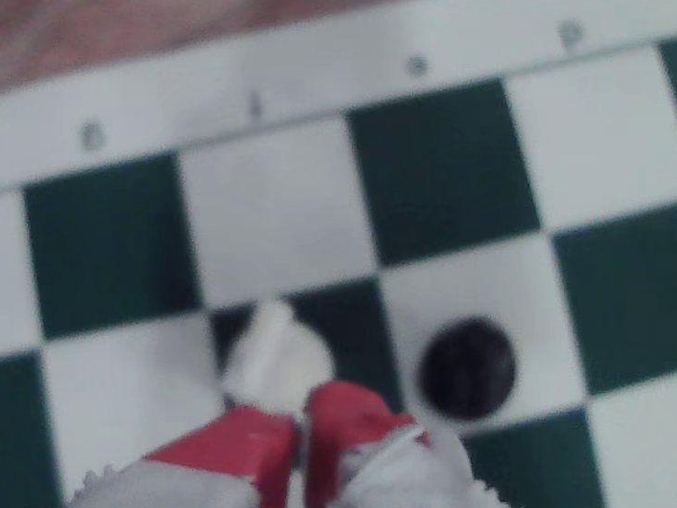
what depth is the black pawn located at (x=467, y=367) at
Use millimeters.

213 millimeters.

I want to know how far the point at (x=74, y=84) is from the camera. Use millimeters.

257 millimeters.

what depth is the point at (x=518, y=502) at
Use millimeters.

228 millimeters.

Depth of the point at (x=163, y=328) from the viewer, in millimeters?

242 millimeters.

